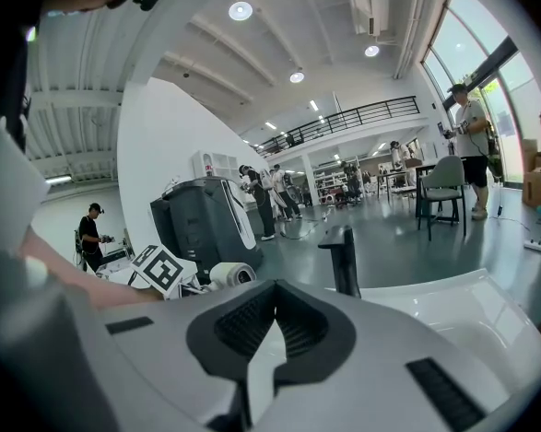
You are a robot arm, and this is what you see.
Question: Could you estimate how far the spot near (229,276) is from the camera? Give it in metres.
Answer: 0.28

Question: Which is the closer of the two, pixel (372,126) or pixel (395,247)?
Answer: pixel (395,247)

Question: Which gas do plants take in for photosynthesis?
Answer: Carbon dioxide

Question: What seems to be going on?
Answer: Someone seems to be using a hand-held gripper near a white basin, though the exact task isn't clear.

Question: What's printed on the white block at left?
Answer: A black-and-white square marker

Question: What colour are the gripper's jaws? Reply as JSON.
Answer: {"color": "black"}

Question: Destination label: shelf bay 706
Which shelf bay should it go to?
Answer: It should go to shelf bay 706.

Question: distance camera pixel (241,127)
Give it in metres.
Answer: 6.33

